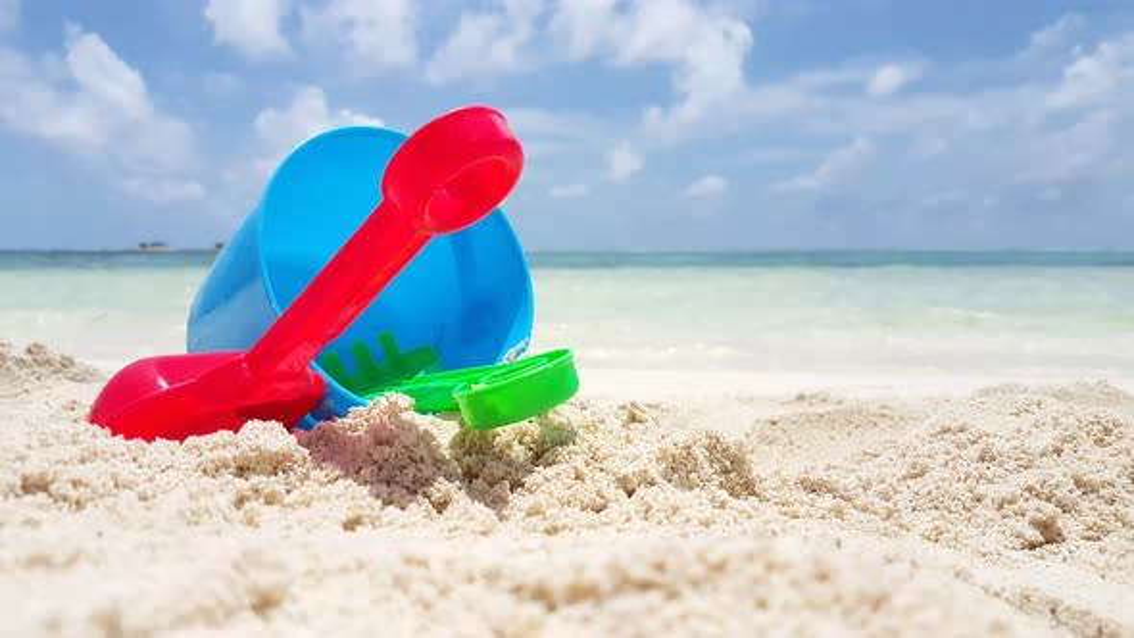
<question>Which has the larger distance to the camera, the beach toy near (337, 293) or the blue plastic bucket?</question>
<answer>The blue plastic bucket is farther.</answer>
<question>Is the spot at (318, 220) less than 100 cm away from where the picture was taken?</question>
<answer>yes</answer>
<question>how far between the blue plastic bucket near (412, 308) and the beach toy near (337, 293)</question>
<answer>Approximately 21.9 cm.</answer>
